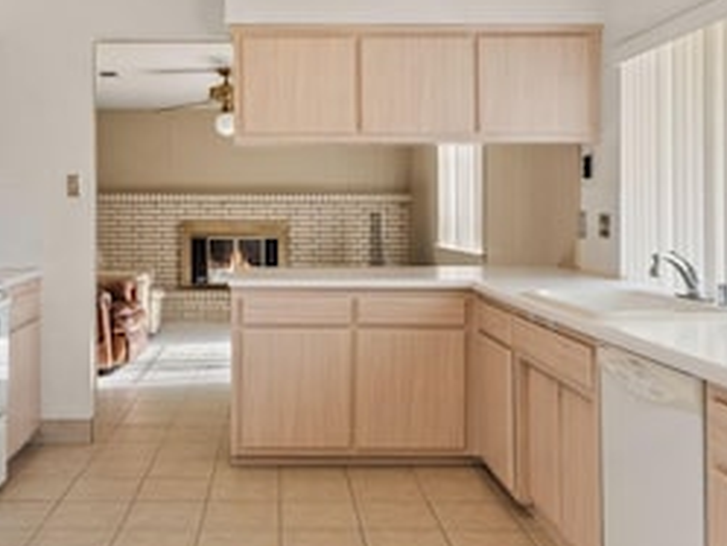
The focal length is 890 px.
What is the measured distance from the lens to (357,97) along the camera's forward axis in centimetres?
421

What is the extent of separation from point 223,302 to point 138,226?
4.07 feet

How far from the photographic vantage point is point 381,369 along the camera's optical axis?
408 centimetres

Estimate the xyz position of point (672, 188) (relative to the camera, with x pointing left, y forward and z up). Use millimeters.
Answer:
(-1219, 3685, 352)

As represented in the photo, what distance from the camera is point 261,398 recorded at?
4.07m

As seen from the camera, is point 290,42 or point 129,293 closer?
point 290,42

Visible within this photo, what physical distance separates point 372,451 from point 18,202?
2.13 meters

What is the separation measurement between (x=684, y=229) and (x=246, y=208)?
6.51 metres

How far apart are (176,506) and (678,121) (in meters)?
2.51

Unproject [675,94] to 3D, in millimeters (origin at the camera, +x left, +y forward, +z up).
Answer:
(-1229, 3637, 721)

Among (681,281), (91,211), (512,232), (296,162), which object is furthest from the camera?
(296,162)

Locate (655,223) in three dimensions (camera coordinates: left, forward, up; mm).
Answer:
(-1194, 3836, 220)

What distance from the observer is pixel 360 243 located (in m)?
9.55

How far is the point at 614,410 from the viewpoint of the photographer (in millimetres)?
2548

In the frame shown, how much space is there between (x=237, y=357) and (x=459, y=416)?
1023 millimetres

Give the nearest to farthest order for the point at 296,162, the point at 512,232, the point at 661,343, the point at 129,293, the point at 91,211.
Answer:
the point at 661,343, the point at 91,211, the point at 512,232, the point at 129,293, the point at 296,162

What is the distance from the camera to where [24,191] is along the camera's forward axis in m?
4.36

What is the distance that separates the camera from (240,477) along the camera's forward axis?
4.01m

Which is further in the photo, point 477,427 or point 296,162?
point 296,162

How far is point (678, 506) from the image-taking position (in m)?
2.20

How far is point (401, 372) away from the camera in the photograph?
4.09 meters

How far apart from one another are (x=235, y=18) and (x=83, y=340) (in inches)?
70.1

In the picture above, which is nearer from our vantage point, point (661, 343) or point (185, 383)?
point (661, 343)
